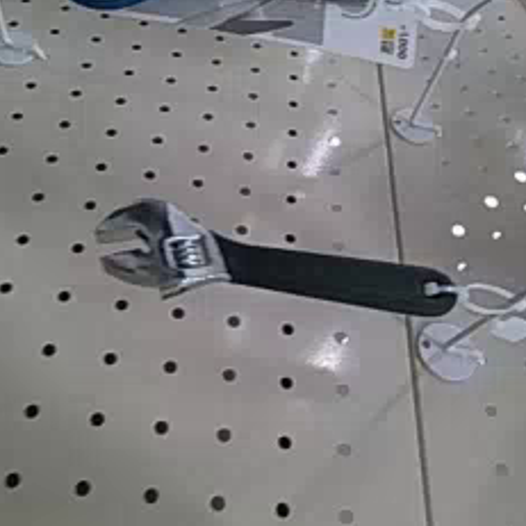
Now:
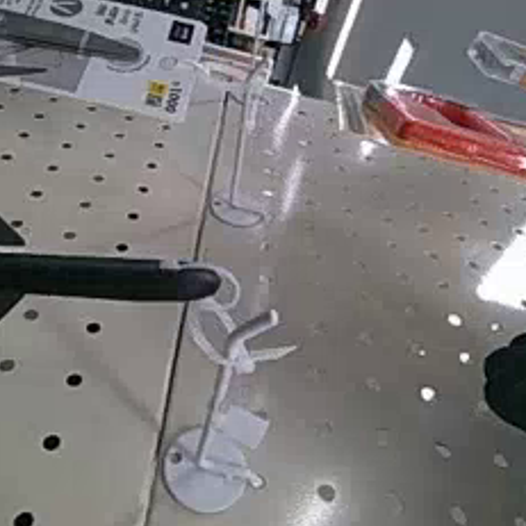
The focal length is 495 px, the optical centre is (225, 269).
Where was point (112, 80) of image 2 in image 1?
[350, 29]
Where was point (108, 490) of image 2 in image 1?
[386, 368]
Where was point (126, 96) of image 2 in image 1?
[364, 46]
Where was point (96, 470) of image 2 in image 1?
[375, 355]
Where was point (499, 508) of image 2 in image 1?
out of view
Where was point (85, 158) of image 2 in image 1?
[274, 83]
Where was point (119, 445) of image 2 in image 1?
[383, 336]
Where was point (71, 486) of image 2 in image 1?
[362, 366]
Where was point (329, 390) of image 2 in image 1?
[518, 288]
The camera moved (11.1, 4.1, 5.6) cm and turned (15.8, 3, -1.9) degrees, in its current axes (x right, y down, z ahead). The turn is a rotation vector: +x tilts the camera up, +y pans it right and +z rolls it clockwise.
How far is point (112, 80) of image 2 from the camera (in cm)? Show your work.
Match in image 1: (350, 29)
Lens distortion: small
With the camera's turn undone = (350, 29) rotated by (-15.8, -3, 1.9) degrees = (318, 186)
Shift in x = 318 − 112 = 206 px
Pixels from centre = 318 − 225 = 93 px
Depth = (focal length × move right − pixels from centre × move ahead) ÷ shift = (495 × 11.1 − 93 × 5.6) ÷ 206 = (5494.5 − 520.8) ÷ 206 = 4973.7 ÷ 206 = 24.1 cm
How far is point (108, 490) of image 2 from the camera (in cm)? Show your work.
Match in image 1: (386, 368)
Lens distortion: small
With the camera's turn undone = (386, 368) rotated by (-15.8, -3, 1.9) degrees = (366, 525)
Shift in x = 366 − 108 = 258 px
Pixels from centre = 366 − 225 = 141 px
Depth = (focal length × move right − pixels from centre × move ahead) ÷ shift = (495 × 11.1 − 141 × 5.6) ÷ 258 = (5494.5 − 789.6) ÷ 258 = 4704.9 ÷ 258 = 18.2 cm
